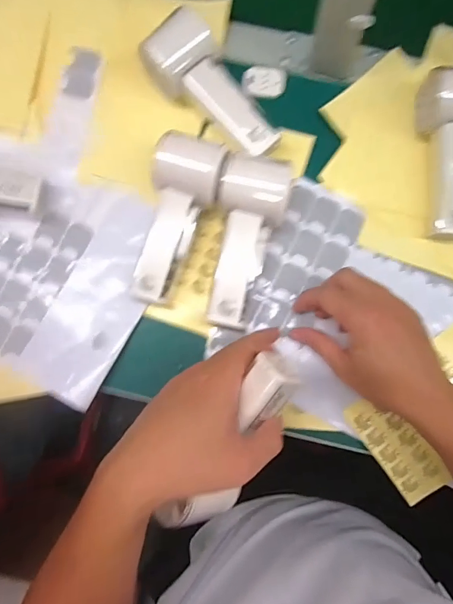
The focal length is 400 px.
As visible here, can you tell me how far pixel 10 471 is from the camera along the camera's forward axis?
2.068 feet

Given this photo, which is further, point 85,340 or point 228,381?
point 85,340

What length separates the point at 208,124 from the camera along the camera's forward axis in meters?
0.401

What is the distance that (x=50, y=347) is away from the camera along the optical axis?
0.374 m

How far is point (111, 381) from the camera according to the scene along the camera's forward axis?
0.369 metres

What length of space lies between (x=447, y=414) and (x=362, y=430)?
3.26 inches

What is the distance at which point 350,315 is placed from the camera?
1.042 ft

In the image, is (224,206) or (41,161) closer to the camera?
(224,206)

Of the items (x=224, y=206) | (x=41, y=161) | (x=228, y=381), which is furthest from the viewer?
(x=41, y=161)

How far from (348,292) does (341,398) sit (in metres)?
0.101

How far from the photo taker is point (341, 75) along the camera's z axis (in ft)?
1.289

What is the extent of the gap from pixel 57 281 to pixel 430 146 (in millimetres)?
379

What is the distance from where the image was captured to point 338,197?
1.270 ft

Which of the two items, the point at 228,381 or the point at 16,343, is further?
the point at 16,343

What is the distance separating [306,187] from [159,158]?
0.142m

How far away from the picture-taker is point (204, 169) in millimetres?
343

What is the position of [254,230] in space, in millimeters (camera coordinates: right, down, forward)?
(25, -63, 352)

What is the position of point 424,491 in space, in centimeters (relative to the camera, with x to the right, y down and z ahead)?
(17.4, 16.6, 35.1)

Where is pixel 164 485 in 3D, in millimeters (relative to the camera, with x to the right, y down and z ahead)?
(-39, 114, 253)

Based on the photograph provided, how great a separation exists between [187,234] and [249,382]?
0.146m

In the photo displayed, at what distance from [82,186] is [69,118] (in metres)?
0.073

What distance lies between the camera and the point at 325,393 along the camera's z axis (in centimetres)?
36.3

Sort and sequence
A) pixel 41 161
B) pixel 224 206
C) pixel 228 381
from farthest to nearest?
pixel 41 161 > pixel 224 206 > pixel 228 381
